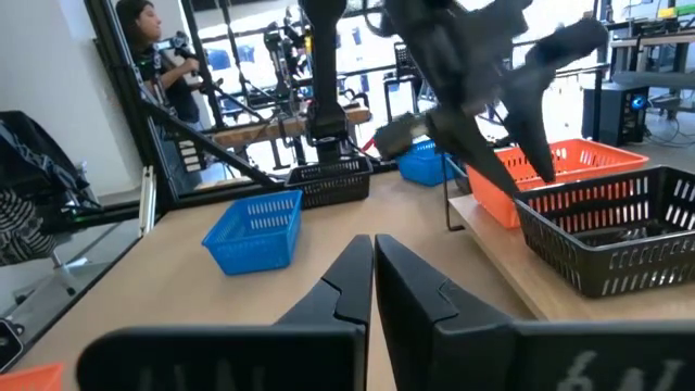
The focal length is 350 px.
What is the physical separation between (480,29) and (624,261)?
0.643 feet

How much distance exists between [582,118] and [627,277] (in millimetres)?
3878

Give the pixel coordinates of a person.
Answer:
(140, 33)

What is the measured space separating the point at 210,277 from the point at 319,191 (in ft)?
0.83

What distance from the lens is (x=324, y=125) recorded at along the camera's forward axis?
2.322 feet

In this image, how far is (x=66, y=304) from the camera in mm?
469

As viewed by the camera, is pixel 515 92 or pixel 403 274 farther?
pixel 515 92

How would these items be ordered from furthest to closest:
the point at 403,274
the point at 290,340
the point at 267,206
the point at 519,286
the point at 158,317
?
the point at 267,206 > the point at 158,317 > the point at 519,286 > the point at 403,274 > the point at 290,340

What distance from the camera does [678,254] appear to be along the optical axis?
0.26m

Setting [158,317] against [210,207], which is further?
[210,207]

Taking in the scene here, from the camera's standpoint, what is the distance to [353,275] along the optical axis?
0.08m

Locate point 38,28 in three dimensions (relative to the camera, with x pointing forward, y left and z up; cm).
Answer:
(294.9, 259.9, 141.0)

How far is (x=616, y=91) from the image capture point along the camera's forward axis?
10.098ft

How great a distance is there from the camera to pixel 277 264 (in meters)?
0.47

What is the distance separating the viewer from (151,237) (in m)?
0.65

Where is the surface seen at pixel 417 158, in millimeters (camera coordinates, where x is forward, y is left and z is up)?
(658, -130, 71)

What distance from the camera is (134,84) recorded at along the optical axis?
27.03 inches

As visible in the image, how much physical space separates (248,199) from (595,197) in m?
0.47
